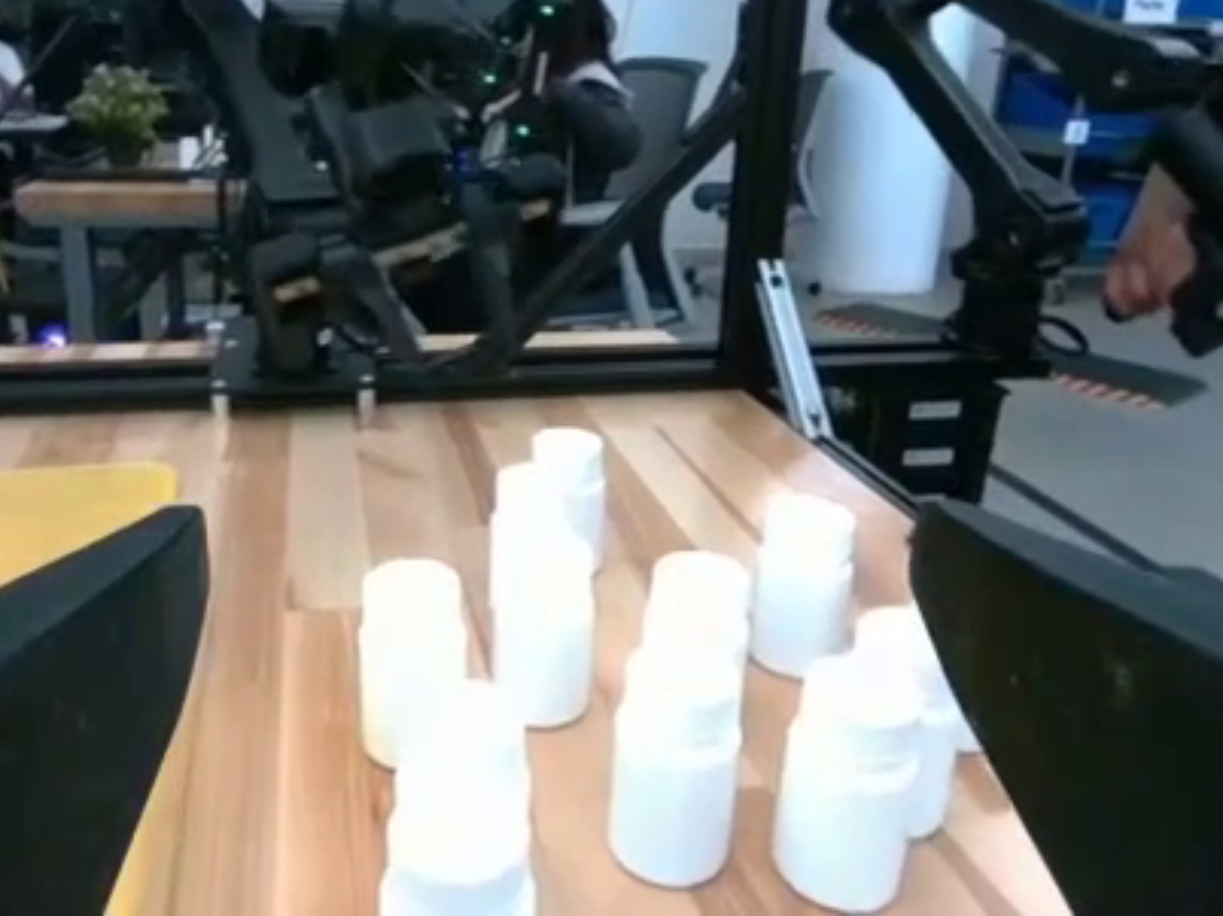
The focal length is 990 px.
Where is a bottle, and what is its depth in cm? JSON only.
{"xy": [673, 753], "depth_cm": 30.3}
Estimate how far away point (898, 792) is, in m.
0.296
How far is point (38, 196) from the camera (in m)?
1.963
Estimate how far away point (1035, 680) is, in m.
0.086
